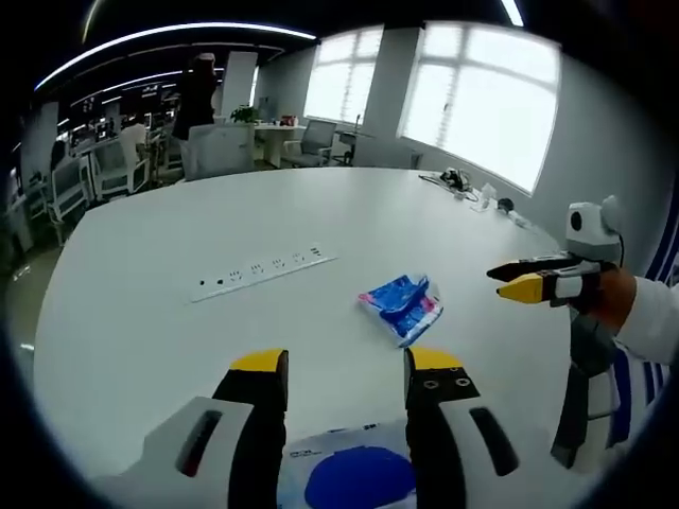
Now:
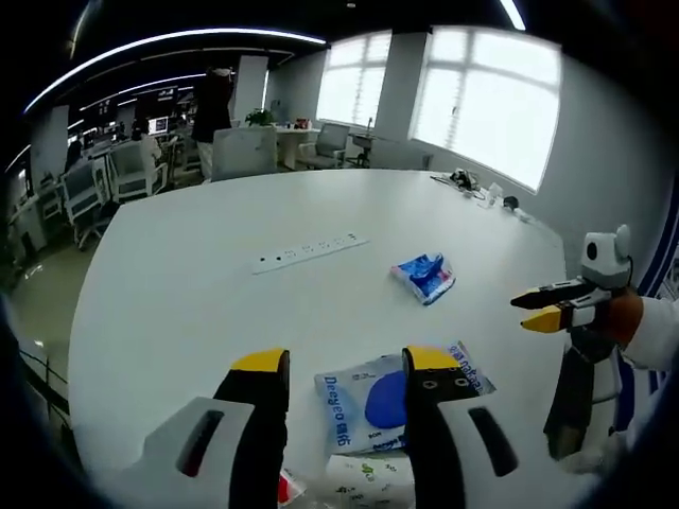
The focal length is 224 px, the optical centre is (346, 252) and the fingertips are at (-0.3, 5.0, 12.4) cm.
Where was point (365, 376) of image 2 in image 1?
[307, 454]
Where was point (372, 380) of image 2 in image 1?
[317, 458]
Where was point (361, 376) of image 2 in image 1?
[301, 453]
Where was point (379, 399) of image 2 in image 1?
[322, 483]
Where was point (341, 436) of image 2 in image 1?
out of view
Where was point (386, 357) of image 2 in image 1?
[337, 432]
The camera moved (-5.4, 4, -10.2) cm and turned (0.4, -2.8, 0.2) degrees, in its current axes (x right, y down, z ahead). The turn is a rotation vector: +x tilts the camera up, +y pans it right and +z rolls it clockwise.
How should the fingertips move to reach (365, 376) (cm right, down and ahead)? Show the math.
Match in image 1: (307, 454)
Lens distortion: too large to triangulate
Estimated depth ≈ 25.0 cm
Right of the camera ≈ 2.4 cm
Down from the camera ≈ 15.6 cm
From the fingertips = (right, down, depth) - fingertips = (2.4, 15.6, 25.0) - (-0.3, 5.0, 12.4) = (2.7, 10.6, 12.6) cm
Would the fingertips close on that exact spot? no
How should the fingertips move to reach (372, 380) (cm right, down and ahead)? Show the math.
Match in image 1: (317, 458)
Lens distortion: too large to triangulate
Estimated depth ≈ 24.8 cm
Right of the camera ≈ 3.3 cm
Down from the camera ≈ 16.0 cm
From the fingertips = (right, down, depth) - fingertips = (3.3, 16.0, 24.8) - (-0.3, 5.0, 12.4) = (3.6, 11.0, 12.4) cm
Would the fingertips close on that exact spot? no
